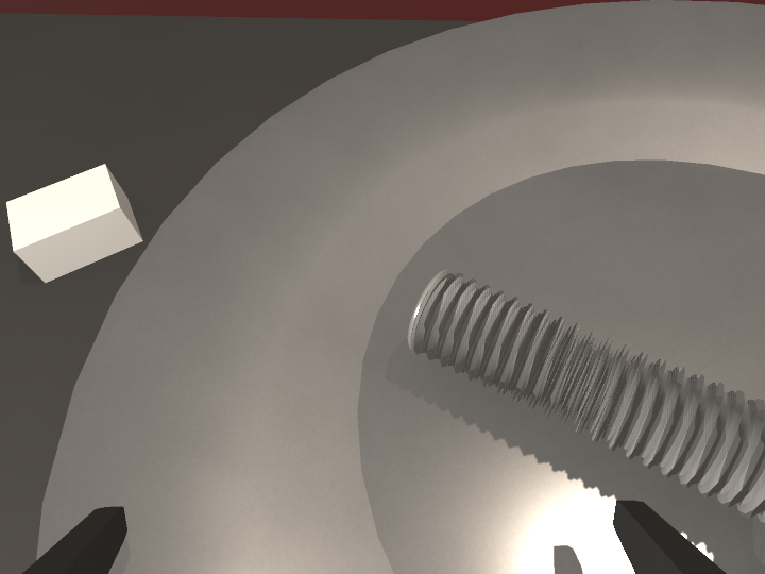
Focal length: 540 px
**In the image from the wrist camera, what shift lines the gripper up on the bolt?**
4.3 cm right, 1.3 cm up

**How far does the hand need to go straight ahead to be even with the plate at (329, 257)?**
6.8 cm

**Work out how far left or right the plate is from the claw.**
1.1 cm left

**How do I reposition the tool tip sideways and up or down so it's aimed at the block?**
8.4 cm left, 3.2 cm up

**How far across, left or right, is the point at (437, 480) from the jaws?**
1.3 cm right

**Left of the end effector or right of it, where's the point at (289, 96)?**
Left

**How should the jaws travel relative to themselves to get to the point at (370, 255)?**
0.0 cm left, 2.5 cm up, 7.0 cm forward

